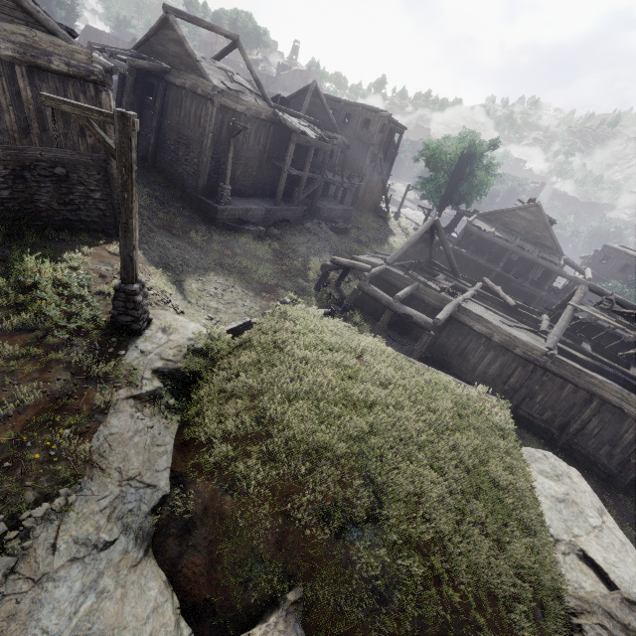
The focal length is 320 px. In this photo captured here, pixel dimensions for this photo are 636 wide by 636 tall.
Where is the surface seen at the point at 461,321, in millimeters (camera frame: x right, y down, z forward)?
(7472, 181, 16547)

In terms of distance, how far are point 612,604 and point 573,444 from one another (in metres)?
9.61

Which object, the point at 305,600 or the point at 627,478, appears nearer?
the point at 305,600

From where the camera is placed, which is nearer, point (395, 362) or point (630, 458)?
point (395, 362)

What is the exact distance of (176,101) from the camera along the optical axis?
64.7 ft

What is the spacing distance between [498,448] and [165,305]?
34.7 feet

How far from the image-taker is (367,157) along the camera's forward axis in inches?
1297

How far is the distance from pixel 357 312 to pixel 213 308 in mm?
7599

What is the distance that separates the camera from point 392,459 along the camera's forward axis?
21.3 feet

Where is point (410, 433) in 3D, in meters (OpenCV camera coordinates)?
(2.14, 2.67, 7.33)

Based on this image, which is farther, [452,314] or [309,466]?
[452,314]

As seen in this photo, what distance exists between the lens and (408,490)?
20.4 ft

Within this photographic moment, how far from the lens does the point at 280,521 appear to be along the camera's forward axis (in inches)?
206

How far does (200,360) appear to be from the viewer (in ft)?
26.8

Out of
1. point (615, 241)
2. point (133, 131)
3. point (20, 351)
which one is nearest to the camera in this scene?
point (133, 131)

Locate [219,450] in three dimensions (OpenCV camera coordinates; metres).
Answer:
(-1.86, 2.49, 5.97)

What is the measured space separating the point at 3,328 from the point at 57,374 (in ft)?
6.32

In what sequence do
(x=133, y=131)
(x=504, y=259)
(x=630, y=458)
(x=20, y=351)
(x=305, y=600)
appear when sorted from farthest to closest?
(x=504, y=259), (x=630, y=458), (x=20, y=351), (x=133, y=131), (x=305, y=600)

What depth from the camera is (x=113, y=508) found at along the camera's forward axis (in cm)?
497

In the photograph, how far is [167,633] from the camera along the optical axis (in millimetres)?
4227

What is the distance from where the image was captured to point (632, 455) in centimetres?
1357

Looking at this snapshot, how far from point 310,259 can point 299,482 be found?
1791 cm

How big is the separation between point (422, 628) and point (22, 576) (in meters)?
5.71
